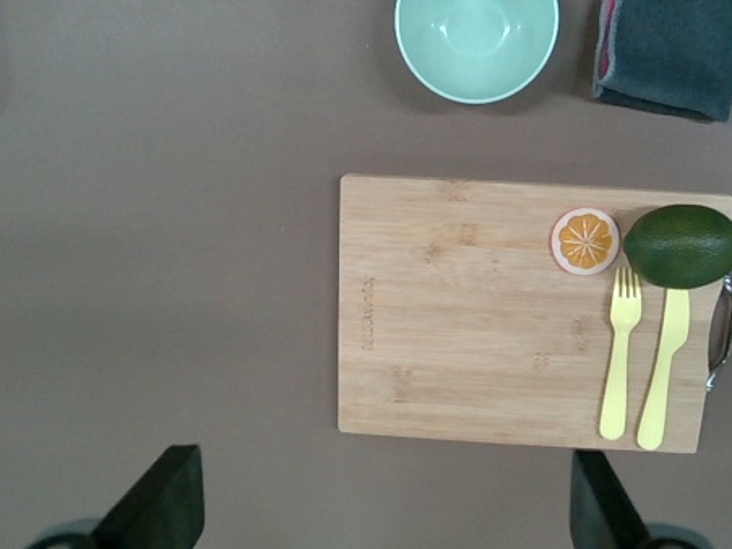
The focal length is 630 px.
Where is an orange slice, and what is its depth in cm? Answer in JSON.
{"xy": [586, 237], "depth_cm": 52.5}
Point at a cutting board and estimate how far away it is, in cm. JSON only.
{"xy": [474, 343], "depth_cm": 55.4}
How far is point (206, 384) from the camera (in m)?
0.59
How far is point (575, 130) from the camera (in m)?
0.52
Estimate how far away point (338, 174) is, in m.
0.54
